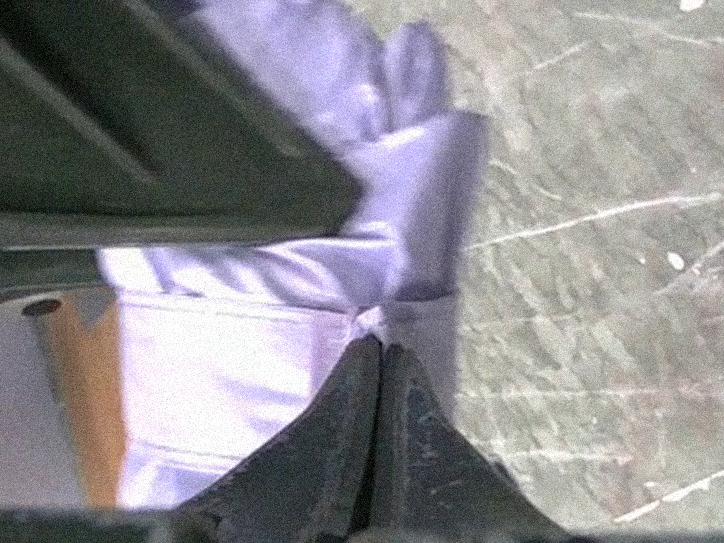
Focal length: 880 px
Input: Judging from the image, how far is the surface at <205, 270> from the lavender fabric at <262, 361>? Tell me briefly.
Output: Approximately 20 mm.
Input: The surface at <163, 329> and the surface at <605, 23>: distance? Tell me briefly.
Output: Approximately 279 mm.
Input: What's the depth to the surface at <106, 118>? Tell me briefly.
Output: I'd say 160 mm.
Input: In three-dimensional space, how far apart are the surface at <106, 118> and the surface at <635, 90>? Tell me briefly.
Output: It's about 269 mm.
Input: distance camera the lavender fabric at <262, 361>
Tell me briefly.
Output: That's 167 mm.
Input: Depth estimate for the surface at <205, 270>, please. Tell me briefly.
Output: Somewhere near 167 mm.
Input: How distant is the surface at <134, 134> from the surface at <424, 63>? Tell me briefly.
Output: About 56 mm, straight-line.
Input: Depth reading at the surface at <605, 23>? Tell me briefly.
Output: About 377 mm.
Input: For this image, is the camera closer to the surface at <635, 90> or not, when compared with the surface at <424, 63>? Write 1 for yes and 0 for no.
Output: 0
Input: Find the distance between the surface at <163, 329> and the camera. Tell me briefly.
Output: Depth: 172 mm.
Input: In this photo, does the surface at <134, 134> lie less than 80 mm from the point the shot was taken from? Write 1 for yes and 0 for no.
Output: 0
